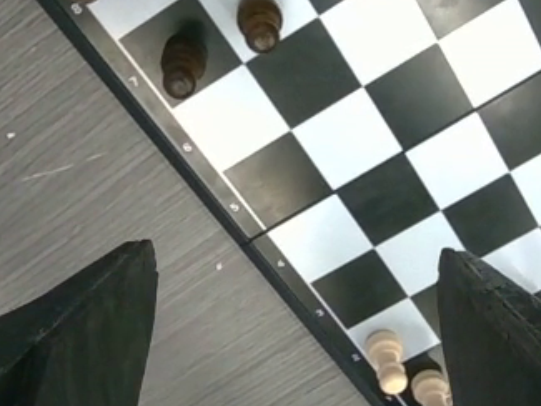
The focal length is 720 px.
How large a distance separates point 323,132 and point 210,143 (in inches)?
1.70

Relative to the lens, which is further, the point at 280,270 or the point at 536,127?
the point at 280,270

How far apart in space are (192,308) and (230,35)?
0.442 ft

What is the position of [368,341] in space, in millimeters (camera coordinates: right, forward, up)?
(45, 324, -62)

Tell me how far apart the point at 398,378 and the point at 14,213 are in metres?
0.174

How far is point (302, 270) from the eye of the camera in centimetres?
30.5

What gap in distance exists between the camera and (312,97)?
26.6cm

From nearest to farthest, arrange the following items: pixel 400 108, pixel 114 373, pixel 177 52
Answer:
pixel 114 373 < pixel 177 52 < pixel 400 108

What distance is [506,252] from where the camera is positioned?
305 mm

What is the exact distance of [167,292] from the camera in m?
0.327

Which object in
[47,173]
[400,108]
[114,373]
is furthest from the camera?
[47,173]

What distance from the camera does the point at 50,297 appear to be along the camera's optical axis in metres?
0.113

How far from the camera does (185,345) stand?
1.125 feet

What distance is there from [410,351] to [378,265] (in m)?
0.052

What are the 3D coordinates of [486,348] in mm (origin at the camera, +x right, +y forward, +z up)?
(33, 107, -22)

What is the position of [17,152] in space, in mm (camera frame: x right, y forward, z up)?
(-100, 289, 20)

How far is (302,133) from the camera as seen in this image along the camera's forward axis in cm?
27.4

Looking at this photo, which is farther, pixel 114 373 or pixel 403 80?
pixel 403 80

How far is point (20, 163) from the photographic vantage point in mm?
292

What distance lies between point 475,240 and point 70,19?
0.182m

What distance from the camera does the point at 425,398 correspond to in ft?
1.083

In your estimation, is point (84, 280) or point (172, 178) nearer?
point (84, 280)

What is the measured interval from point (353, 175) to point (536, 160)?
0.074 meters
